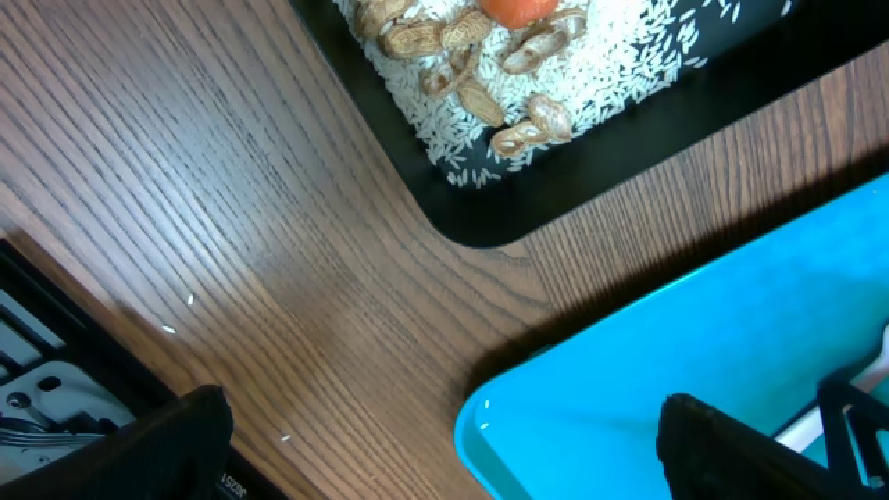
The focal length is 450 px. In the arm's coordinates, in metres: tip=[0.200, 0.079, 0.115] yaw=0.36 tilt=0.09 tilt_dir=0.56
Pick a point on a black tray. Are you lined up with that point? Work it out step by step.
Black tray: at (770, 56)
Spot straight below the gripper: (421, 211)
Offset right in the image ≈ 0.133 m
Offset up in the image ≈ 0.067 m
Image right, in the arm's axes = (cos(yaw), sin(yaw)) = (cos(0.36), sin(0.36)) = (0.936, 0.352)
Image up, in the arm's axes = (-sin(yaw), cos(yaw)) = (-0.352, 0.936)
Move = offset right × image right + offset up × image up = 0.133 × (0.936, 0.352) + 0.067 × (-0.352, 0.936) = (0.101, 0.110) m
New position = tip + move = (0.200, 0.079) + (0.101, 0.110) = (0.301, 0.189) m
Length of the move = √(0.101² + 0.110²) = 0.149 m
Lined up (within 0.02 m)? 0.149 ≥ 0.02, so no
